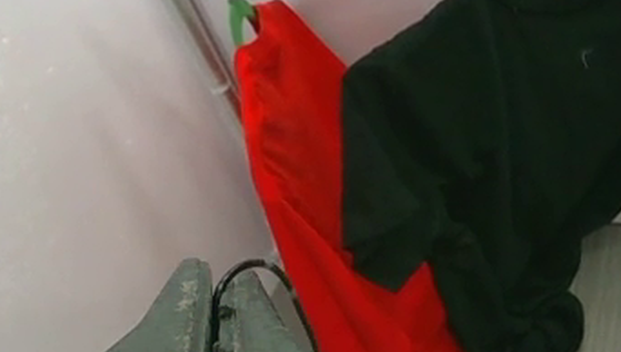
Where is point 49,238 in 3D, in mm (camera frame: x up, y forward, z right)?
(-70, 847, -291)

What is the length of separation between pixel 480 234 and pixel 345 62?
1.103 ft

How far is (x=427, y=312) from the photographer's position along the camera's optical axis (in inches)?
31.67

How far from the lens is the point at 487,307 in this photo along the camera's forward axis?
82.6 cm

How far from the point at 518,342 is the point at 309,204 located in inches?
13.12

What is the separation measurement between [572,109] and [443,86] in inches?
6.70

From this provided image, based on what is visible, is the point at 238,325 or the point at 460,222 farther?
the point at 460,222

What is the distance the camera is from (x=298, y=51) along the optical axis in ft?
3.07

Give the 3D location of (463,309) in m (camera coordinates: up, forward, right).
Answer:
(-0.136, 0.820, 0.154)

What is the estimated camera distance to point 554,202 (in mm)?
847

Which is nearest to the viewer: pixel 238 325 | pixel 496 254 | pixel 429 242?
pixel 238 325

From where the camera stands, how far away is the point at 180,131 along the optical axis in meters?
1.05

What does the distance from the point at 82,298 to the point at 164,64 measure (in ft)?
1.10

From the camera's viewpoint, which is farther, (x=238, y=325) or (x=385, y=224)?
(x=385, y=224)

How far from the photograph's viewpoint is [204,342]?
0.10 m

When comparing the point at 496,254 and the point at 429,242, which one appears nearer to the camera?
the point at 429,242

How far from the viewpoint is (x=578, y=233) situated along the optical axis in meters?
0.94

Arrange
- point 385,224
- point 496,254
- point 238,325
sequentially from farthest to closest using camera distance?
1. point 496,254
2. point 385,224
3. point 238,325

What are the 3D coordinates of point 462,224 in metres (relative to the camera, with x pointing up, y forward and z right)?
(-0.047, 0.786, 0.145)

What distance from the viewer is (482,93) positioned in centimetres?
71.6

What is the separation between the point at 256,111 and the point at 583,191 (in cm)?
38.6

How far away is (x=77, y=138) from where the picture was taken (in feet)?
2.93

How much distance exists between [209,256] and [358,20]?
377 mm
